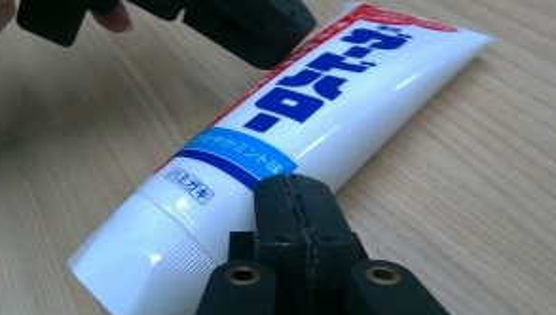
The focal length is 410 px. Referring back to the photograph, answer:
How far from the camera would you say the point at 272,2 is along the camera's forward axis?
0.436 feet

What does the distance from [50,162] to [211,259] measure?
0.116 metres

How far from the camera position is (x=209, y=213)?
98mm

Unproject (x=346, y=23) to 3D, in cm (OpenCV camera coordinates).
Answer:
(2.4, -4.8, 15.5)

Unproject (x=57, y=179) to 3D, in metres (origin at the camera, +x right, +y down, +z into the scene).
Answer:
(-0.089, 0.009, 0.161)

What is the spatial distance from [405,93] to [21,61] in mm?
196

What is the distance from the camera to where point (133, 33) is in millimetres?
212

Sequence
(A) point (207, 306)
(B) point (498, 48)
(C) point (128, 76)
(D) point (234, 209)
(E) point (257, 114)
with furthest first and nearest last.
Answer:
1. (C) point (128, 76)
2. (B) point (498, 48)
3. (E) point (257, 114)
4. (D) point (234, 209)
5. (A) point (207, 306)

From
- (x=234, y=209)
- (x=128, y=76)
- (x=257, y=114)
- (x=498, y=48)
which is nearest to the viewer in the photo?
(x=234, y=209)

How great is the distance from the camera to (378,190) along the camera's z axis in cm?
13.7

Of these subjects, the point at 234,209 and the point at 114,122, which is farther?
the point at 114,122

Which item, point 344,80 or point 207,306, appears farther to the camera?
point 344,80

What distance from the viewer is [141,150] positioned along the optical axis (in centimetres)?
16.3

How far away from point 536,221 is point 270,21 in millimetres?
100

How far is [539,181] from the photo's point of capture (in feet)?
0.428

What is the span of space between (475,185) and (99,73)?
0.555 ft

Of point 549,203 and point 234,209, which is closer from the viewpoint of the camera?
point 234,209

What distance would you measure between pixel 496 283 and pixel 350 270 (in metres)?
0.066

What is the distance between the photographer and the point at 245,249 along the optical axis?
3.22 inches

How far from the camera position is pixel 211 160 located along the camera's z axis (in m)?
0.113

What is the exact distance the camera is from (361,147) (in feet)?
0.414

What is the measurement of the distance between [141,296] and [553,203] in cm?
11.9

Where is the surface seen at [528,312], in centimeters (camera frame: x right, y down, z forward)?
(6.5, 4.1, 10.9)
